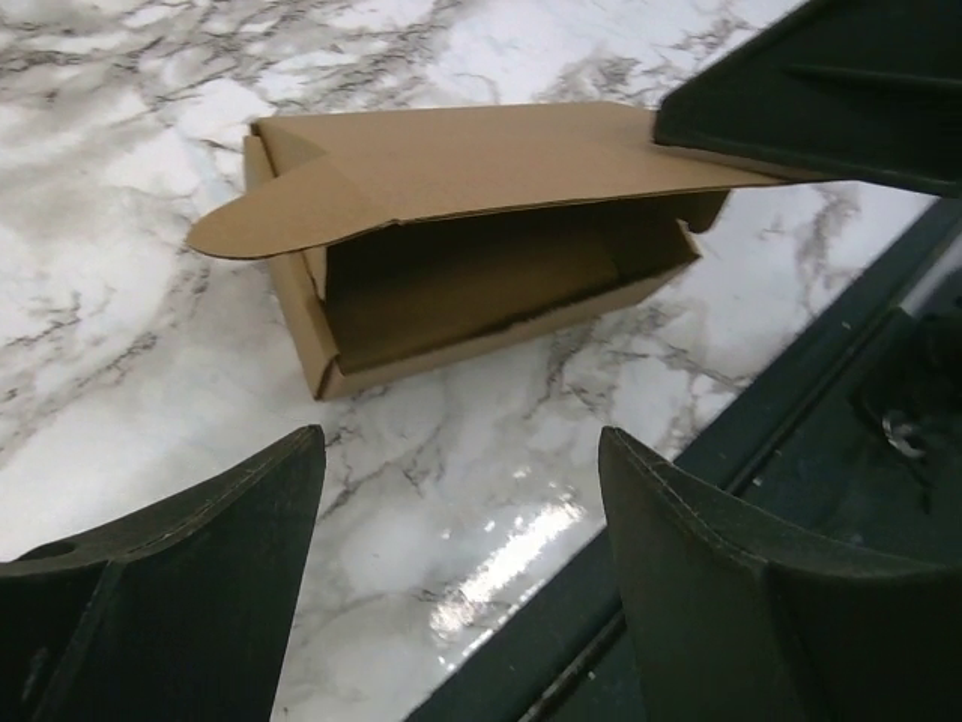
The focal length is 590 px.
jaw tips to the cardboard at pixel <429, 239> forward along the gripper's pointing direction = 5.6 in
hand lateral shift for the cardboard at pixel <429, 239> = Left by 0.8 in
